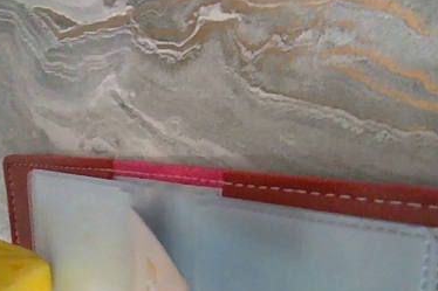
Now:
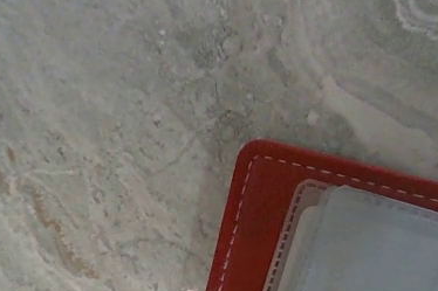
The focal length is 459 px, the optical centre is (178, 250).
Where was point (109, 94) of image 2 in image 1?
out of view
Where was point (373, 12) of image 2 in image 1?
[35, 67]
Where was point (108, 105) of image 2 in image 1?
out of view
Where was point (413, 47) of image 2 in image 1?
[52, 82]
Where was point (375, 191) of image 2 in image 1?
[60, 169]
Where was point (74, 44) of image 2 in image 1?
out of view
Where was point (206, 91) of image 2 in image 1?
out of view
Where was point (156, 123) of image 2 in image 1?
out of view
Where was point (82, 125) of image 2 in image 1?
out of view
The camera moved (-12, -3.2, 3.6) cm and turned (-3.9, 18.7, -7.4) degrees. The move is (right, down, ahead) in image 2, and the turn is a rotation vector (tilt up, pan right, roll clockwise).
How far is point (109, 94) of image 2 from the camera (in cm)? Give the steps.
Match in image 1: out of view, so can't triangulate
Estimated depth ≈ 11.7 cm
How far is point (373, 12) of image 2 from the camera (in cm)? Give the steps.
Match in image 1: (35, 67)
Lens distortion: small
With the camera's turn undone = (35, 67) rotated by (3.9, -18.7, 7.4) degrees = (-129, -38)
Disparity in x = -129 - 373 = -502 px
Pixels from centre = -129 - 178 = -307 px
Depth = (focal length · move right - pixels from centre · move ahead) / disparity = (459 · (-12) - (-307) · 3.6) / (-502) = (-5508 - (-1105.2)) / (-502) = -4402.8 / (-502) = 8.8 cm
